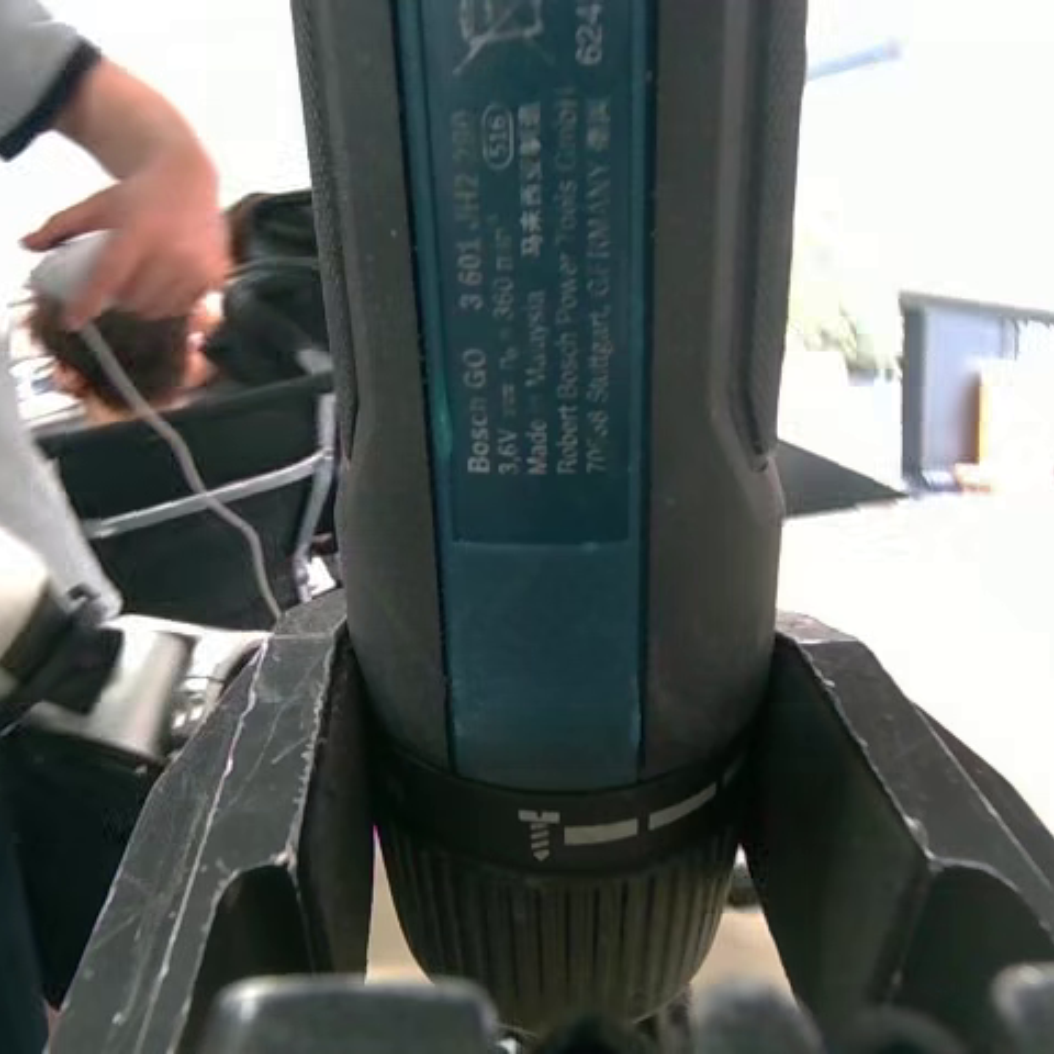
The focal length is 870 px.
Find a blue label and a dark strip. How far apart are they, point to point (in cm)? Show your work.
Blue label: pixel (523, 88), depth ≈ 5.6 cm
Dark strip: pixel (40, 119), depth ≈ 61.2 cm
Offset across the image ≈ 41.5 cm
Depth offset = 61.2 - 5.6 = 55.6 cm
Total distance = √(offset across the image² + depth offset²) = √(41.5² + 55.6²) = 69.4 cm
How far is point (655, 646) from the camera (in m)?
0.07
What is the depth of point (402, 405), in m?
0.06
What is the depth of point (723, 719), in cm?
7.1
